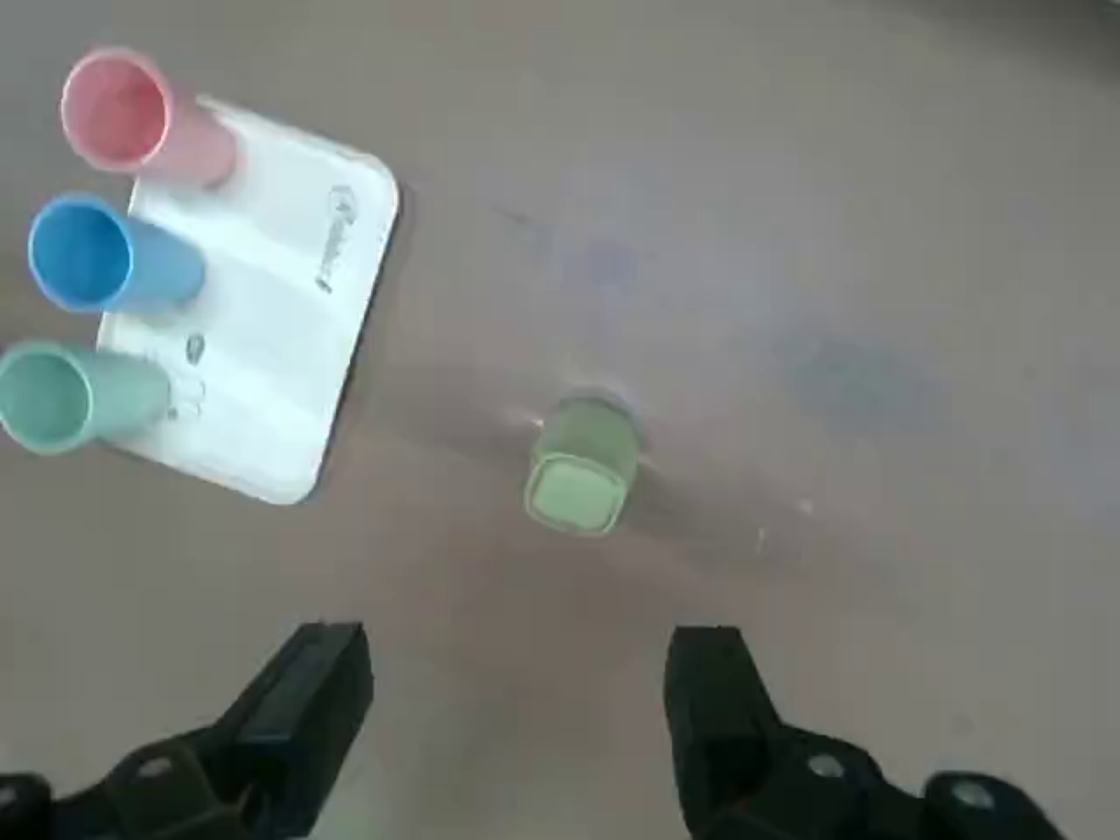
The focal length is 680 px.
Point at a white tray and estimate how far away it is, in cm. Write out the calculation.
Location: (254, 354)
Edges: (184, 470), (287, 127)
Size in pixels = √((287 - 184)² + (470 - 127)²) = 358 px
True size ≈ 31.1 cm
Distance = focal length · true size / size in pixels = 680 · 31.1 / 358 = 59.1 cm
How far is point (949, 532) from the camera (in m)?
0.558
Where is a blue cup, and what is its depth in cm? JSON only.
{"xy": [95, 258], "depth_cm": 52.6}
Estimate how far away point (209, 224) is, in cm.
57.2
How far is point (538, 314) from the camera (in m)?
0.561
